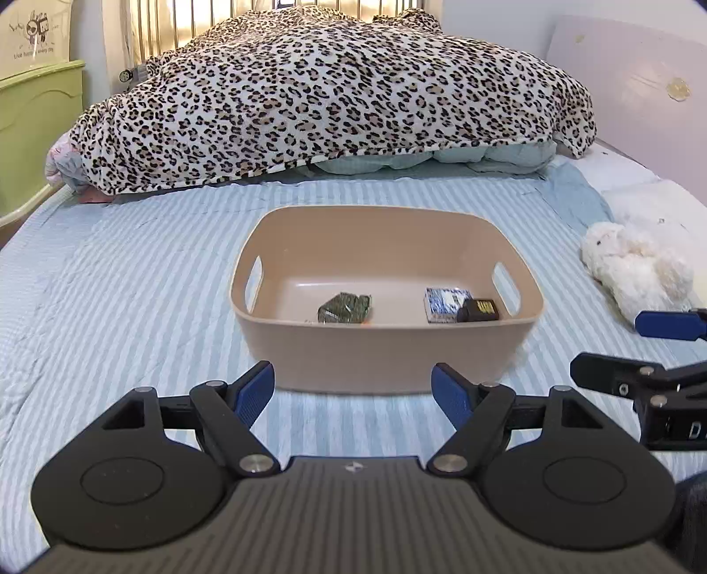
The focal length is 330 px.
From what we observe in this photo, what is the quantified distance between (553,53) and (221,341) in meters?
1.708

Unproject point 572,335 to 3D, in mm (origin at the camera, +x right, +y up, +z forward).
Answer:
(303, -68, 385)

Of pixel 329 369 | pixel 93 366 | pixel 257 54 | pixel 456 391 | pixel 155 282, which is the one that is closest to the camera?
pixel 456 391

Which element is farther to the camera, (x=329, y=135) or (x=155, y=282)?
(x=329, y=135)

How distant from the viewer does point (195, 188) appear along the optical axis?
699 mm

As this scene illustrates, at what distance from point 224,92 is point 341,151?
312 millimetres

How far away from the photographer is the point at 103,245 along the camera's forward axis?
0.529 metres

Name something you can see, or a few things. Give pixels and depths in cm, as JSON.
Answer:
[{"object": "blue-and-white striped bedspread", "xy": [132, 309], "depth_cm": 40.4}, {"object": "pale blue-green quilt", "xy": [486, 157], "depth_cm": 81.8}, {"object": "tan bin", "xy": [384, 348], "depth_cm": 26.8}, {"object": "heaped leopard-print blanket", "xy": [335, 97], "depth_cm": 61.8}]

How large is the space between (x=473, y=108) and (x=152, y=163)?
77.1cm

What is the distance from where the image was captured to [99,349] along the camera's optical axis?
34.2 centimetres

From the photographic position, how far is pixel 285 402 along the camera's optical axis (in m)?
0.323

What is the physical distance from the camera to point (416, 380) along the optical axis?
0.309 meters

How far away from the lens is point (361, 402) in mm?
326

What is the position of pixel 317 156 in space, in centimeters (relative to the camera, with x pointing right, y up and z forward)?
(-8.3, 29.4, 69.8)

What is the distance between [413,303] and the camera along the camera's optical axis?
1.449 feet

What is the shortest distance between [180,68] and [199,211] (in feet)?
1.378

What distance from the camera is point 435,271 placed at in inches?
18.11

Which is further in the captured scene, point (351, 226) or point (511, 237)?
point (511, 237)
